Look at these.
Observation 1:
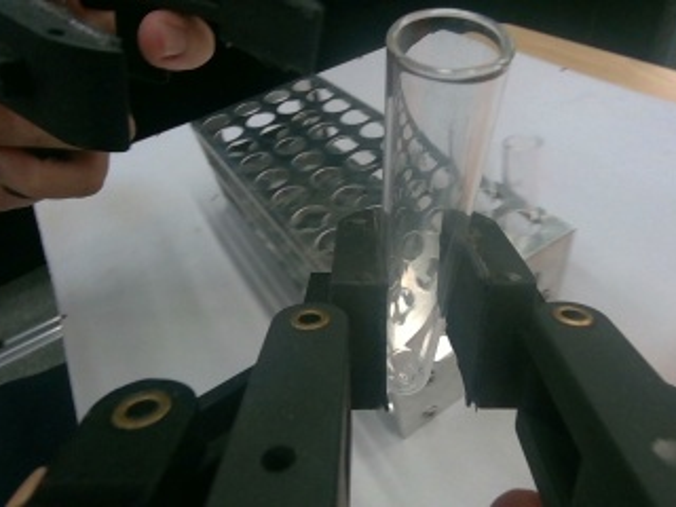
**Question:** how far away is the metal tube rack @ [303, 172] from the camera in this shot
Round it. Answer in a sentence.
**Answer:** The metal tube rack @ [303, 172] has a depth from the camera of 26 cm.

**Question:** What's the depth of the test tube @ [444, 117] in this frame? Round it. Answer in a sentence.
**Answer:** Relative to the camera, the test tube @ [444, 117] sits at a depth of 7 cm.

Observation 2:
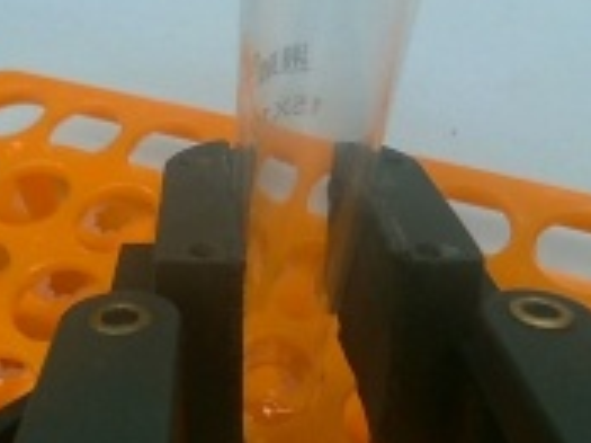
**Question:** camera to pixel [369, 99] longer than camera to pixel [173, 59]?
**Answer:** no

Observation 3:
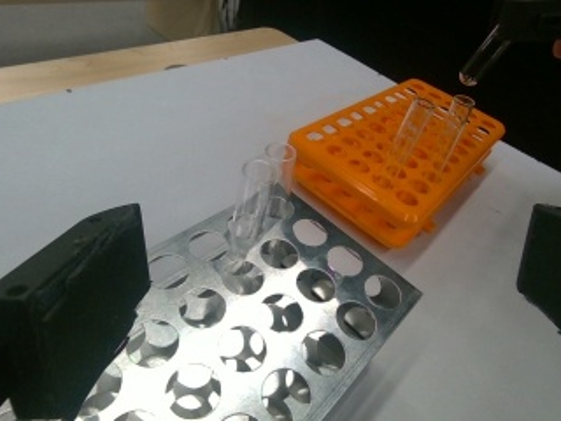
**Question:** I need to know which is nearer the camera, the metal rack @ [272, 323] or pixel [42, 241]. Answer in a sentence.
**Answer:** Comparing how far the metal rack @ [272, 323] and pixel [42, 241] are from the camera, the nearer is the metal rack @ [272, 323].

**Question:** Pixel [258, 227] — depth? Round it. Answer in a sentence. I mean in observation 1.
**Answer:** By my estimate, pixel [258, 227] is 29 cm from the camera.

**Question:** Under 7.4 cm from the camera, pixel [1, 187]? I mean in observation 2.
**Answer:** no

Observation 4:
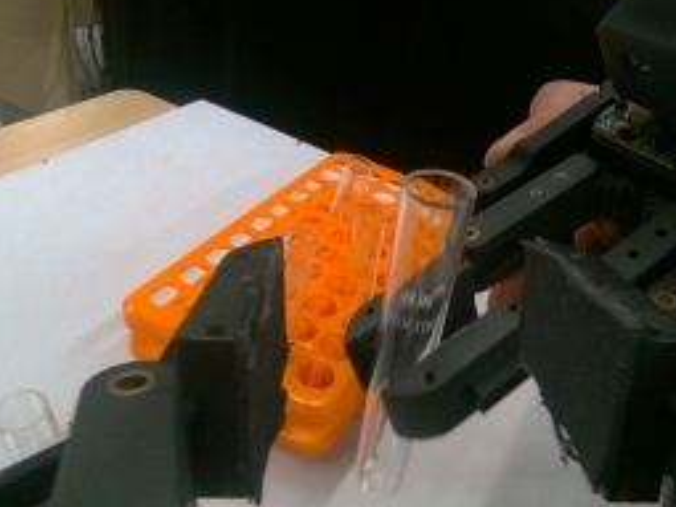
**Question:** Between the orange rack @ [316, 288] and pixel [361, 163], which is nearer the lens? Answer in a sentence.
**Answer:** Comparing pixel [361, 163] and the orange rack @ [316, 288], the smaller distance from the camera belongs to the orange rack @ [316, 288].

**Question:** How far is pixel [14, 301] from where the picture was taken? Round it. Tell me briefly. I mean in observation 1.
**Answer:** Pixel [14, 301] has a depth from the camera of 133 cm.

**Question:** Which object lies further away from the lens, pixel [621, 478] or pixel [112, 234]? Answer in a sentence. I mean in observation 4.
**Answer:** Measured from the camera, the farther of pixel [621, 478] and pixel [112, 234] is pixel [112, 234].

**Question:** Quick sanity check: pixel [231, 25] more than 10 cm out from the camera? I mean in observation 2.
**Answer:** yes

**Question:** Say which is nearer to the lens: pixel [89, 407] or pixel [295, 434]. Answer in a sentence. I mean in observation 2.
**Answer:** Measured from the camera, the closer of pixel [89, 407] and pixel [295, 434] is pixel [89, 407].

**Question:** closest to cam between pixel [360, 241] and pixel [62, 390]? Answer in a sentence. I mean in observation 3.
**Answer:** Checking pixel [360, 241] against pixel [62, 390], the one with less depth is pixel [62, 390].

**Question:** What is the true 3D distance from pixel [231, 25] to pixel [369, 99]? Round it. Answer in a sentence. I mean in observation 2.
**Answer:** The segment joining pixel [231, 25] and pixel [369, 99] has a length of 22 cm.

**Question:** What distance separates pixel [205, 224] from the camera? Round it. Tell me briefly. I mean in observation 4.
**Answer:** Pixel [205, 224] appears at a camera distance of 44 cm.

